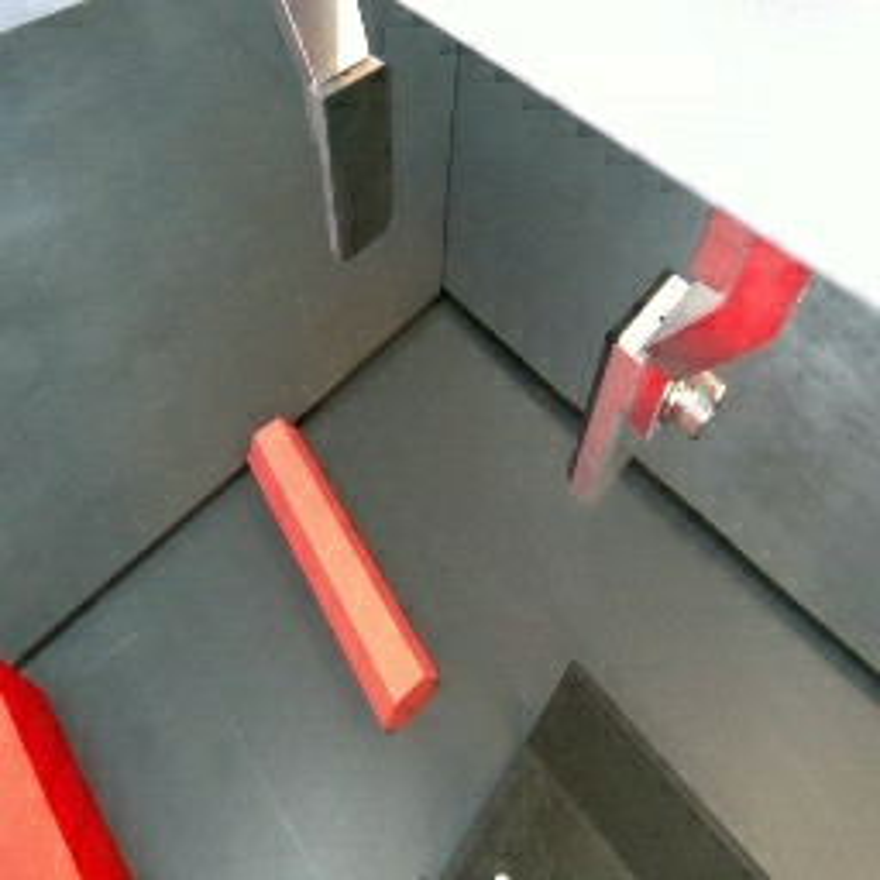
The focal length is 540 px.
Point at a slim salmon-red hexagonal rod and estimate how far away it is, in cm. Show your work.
Pixel: (386, 654)
Edge pixels: (312, 587), (369, 556)
Span in the image = sqrt((369 - 312)**2 + (587 - 556)**2) = 65 px
Physical span ~ 3.3 cm
Depth = focal length * physical span / span in the image = 540 * 3.3 / 65 = 27.4 cm
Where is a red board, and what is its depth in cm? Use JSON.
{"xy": [53, 826], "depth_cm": 20.8}
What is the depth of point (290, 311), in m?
0.349
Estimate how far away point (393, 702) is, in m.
0.251
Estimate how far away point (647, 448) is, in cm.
33.3
